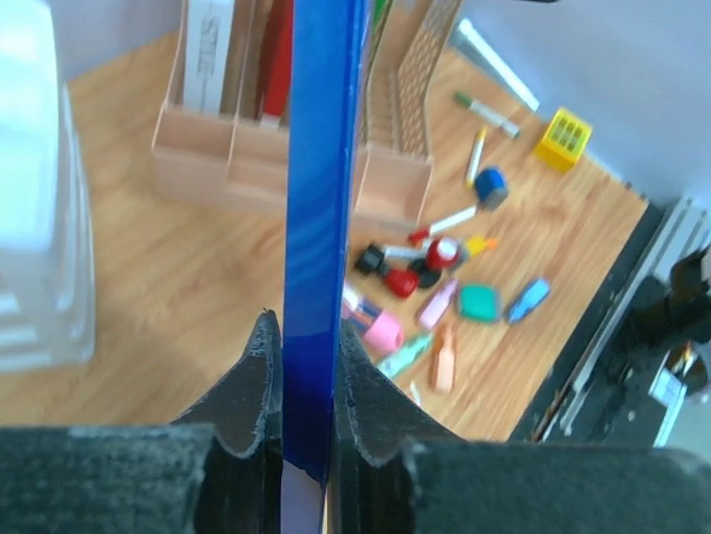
depth of the small yellow gridded box at pixel (564, 139)
I need it in m.
=> 0.847
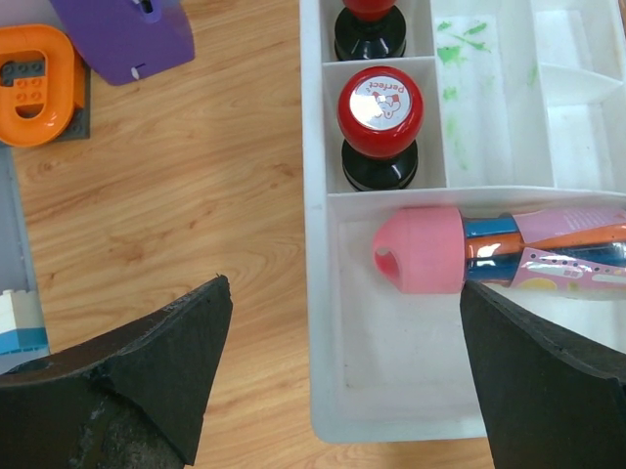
depth of the spot at pixel (283, 142)
I need it in m.
=> 0.466
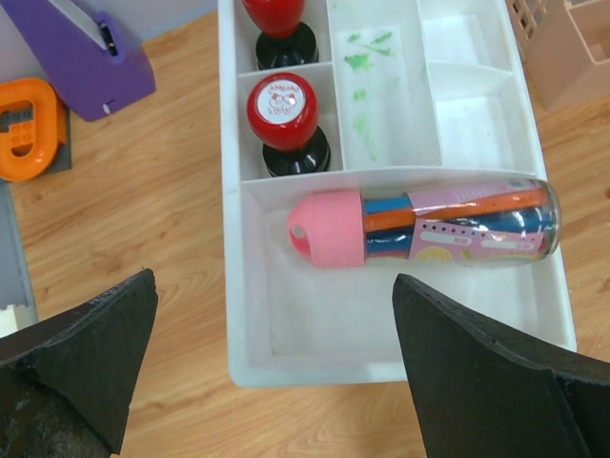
depth of the spot at pixel (436, 258)
I need it in m.
=> 0.225
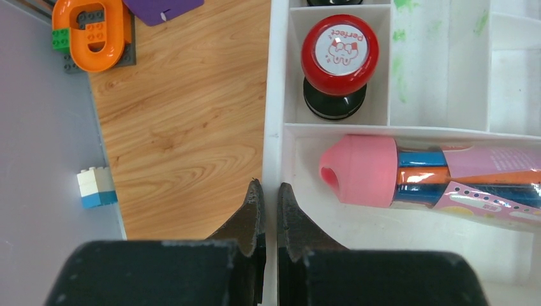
depth of the spot at pixel (327, 166)
I need it in m.
=> 0.163
